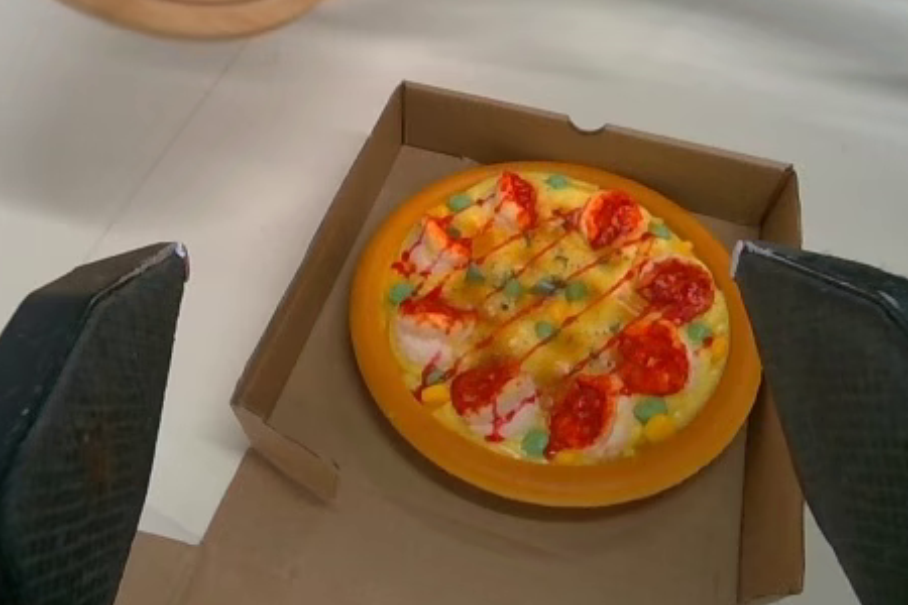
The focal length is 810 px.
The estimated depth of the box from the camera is 27.5 cm.
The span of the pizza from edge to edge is 13.3 cm.
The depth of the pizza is 31.3 cm.
